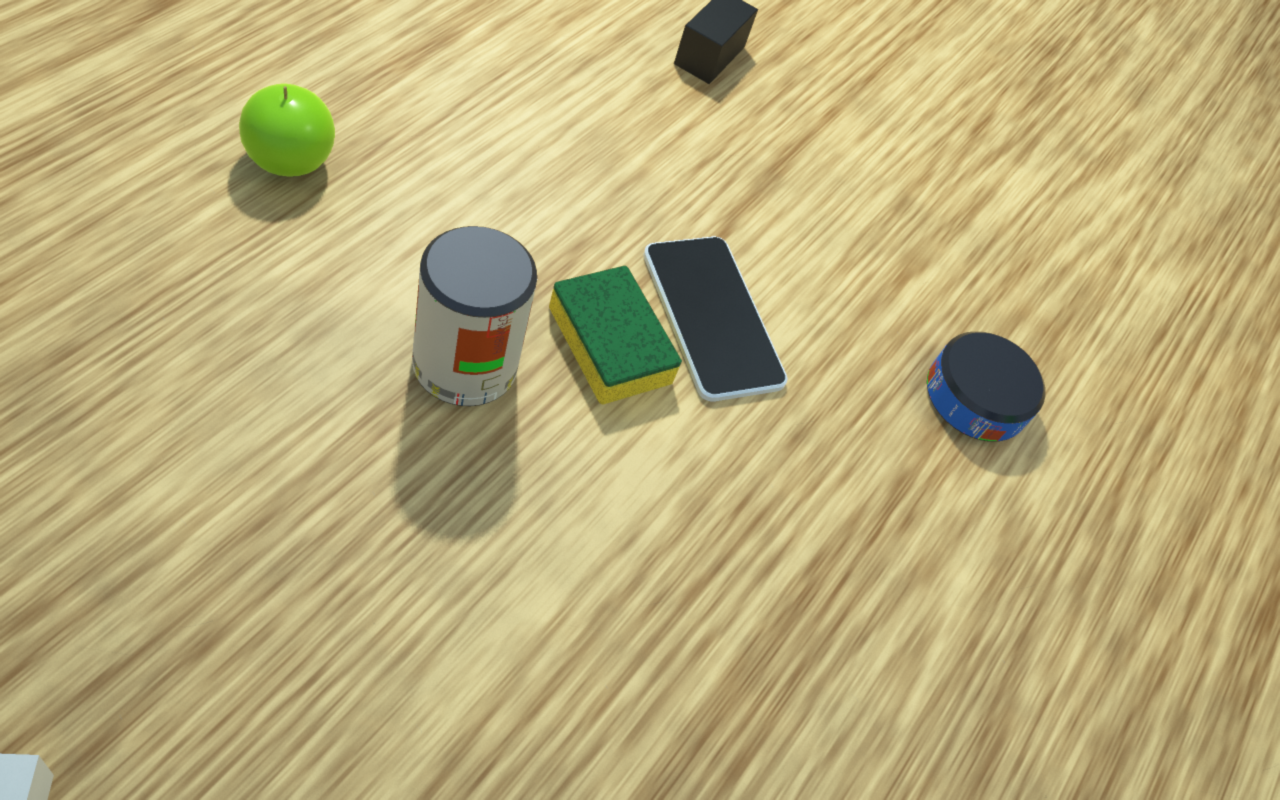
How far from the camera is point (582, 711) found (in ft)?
2.23

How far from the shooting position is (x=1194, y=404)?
3.070 ft

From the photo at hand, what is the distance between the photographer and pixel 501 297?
0.70m

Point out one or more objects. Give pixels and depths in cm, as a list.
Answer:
- block (715, 37): 99.5 cm

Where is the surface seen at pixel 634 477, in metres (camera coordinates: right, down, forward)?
(-0.004, 0.054, 0.780)

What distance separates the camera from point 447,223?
87.0cm

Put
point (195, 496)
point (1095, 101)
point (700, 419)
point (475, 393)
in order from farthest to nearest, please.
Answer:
point (1095, 101) → point (700, 419) → point (475, 393) → point (195, 496)

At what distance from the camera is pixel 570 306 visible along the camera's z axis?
2.667ft

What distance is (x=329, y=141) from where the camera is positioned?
840 mm

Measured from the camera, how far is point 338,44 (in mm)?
952

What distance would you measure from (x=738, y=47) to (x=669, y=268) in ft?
0.94

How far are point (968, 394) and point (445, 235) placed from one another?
0.40m

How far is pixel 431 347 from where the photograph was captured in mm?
735

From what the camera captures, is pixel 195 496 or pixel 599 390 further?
pixel 599 390

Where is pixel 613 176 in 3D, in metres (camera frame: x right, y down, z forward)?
(-0.022, -0.186, 0.936)

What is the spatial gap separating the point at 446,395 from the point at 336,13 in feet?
1.34

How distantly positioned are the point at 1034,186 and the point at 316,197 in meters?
0.64

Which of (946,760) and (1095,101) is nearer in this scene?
(946,760)
